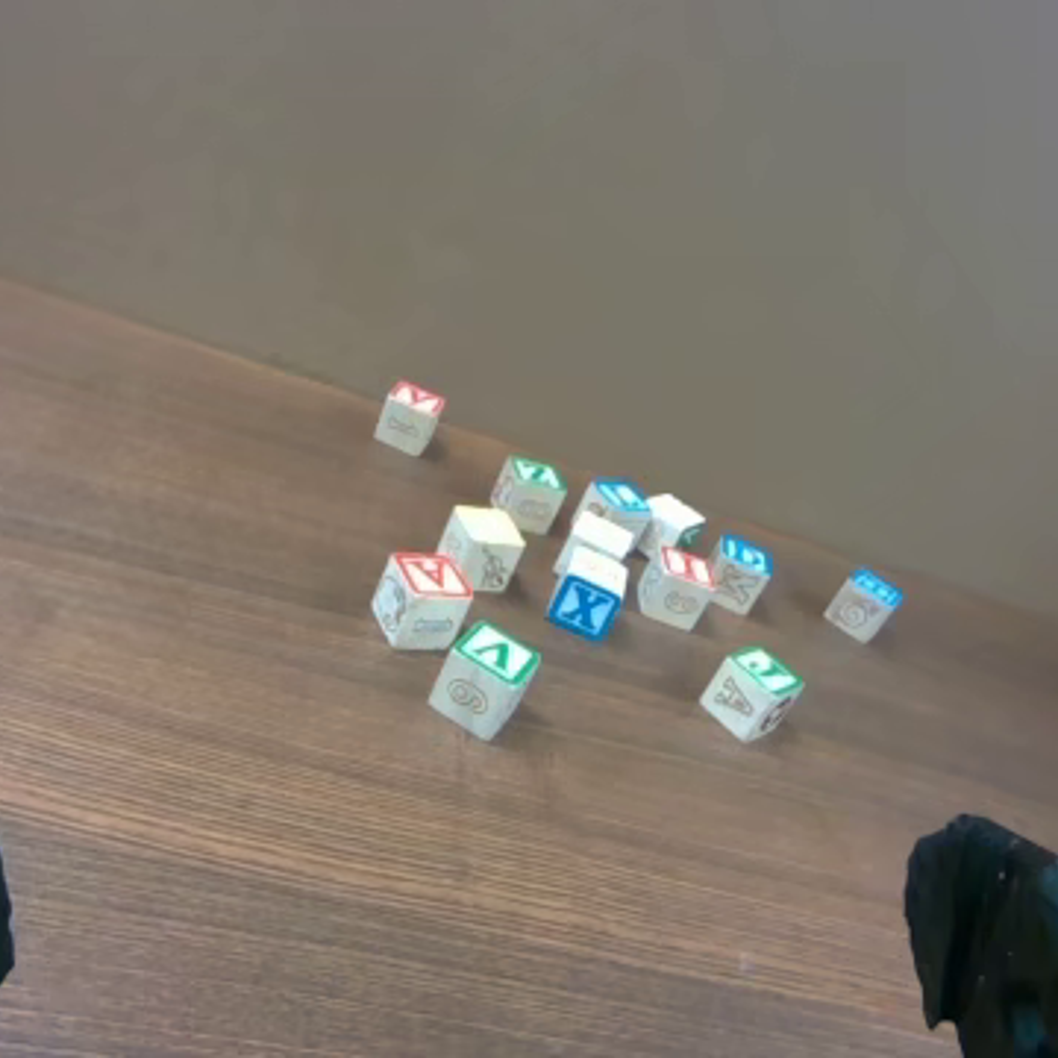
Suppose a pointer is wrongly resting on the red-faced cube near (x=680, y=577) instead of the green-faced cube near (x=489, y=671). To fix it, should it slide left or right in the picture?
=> Left.
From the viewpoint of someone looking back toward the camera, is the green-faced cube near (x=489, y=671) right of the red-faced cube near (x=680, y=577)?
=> Yes.
